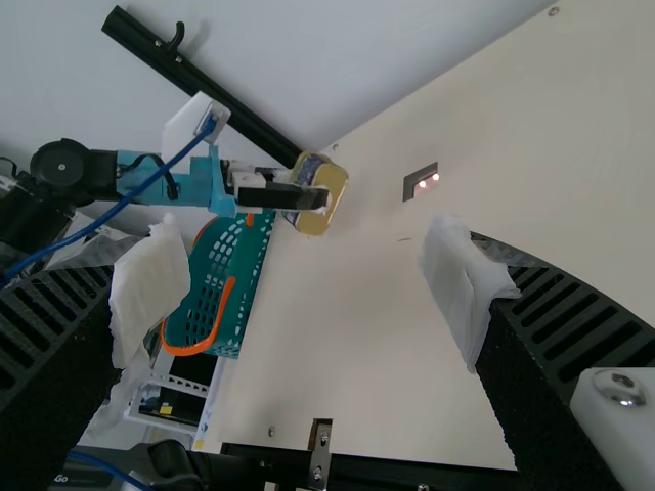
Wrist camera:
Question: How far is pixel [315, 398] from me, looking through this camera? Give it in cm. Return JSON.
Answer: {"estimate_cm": 55.8}

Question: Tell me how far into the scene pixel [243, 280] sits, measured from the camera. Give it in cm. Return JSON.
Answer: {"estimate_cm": 80.6}

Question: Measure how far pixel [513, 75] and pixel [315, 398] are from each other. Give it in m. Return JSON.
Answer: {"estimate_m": 0.533}

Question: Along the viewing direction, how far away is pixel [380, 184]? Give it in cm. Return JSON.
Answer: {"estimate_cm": 67.8}

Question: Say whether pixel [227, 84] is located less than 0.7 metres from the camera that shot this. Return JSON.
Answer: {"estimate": false}

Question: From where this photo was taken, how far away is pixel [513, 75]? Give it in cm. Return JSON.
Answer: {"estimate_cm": 56.5}

